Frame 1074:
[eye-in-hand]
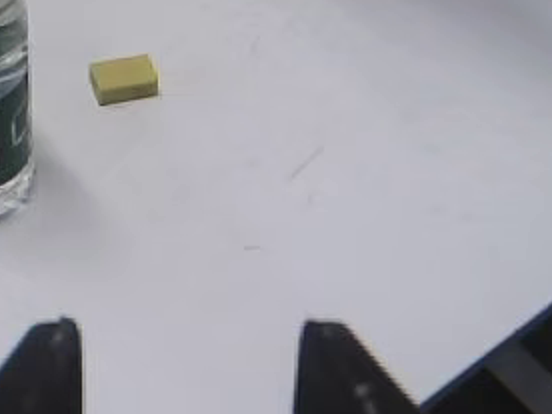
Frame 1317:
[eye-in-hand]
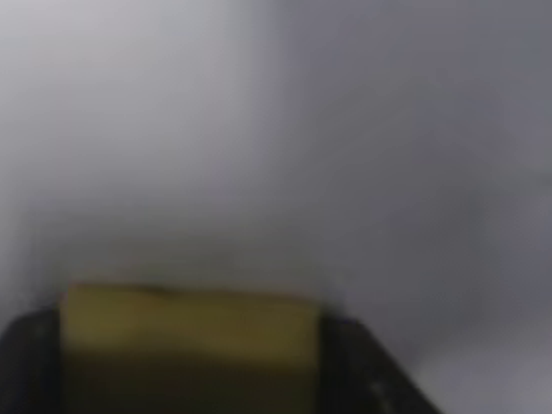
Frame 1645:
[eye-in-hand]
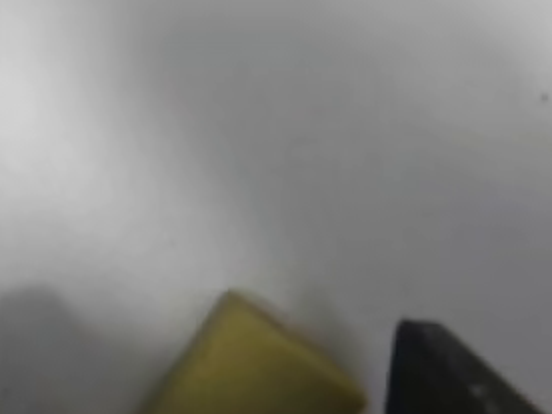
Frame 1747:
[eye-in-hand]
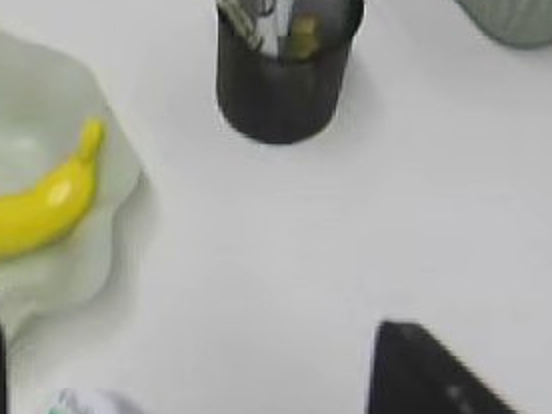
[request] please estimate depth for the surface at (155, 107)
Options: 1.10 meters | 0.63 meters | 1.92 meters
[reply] 0.63 meters
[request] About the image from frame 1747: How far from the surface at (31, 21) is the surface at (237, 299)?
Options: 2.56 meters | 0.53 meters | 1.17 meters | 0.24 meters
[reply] 0.24 meters
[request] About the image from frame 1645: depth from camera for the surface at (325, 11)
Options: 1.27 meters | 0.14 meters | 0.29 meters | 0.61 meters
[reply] 0.14 meters
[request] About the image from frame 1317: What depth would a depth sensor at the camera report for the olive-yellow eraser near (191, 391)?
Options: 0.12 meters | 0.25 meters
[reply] 0.12 meters
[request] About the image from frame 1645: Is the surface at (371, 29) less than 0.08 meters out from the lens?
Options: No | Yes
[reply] No
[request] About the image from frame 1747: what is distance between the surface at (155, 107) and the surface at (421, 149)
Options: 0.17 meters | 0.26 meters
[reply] 0.17 meters
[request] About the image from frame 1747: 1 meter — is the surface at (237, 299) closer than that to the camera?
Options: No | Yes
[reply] Yes
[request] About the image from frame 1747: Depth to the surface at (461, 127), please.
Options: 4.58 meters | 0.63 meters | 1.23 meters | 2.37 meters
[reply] 0.63 meters
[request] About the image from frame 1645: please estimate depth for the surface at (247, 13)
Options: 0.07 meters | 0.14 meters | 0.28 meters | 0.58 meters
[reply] 0.14 meters
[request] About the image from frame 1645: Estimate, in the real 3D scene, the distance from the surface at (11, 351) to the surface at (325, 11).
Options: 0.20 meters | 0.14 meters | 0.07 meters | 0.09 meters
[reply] 0.07 meters
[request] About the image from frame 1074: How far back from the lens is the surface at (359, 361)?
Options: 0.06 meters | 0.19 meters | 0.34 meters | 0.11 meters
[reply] 0.11 meters
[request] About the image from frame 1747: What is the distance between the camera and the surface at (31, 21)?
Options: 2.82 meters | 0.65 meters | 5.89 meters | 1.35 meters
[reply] 0.65 meters
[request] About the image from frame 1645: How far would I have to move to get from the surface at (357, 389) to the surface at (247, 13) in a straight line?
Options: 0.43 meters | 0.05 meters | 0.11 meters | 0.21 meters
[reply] 0.05 meters
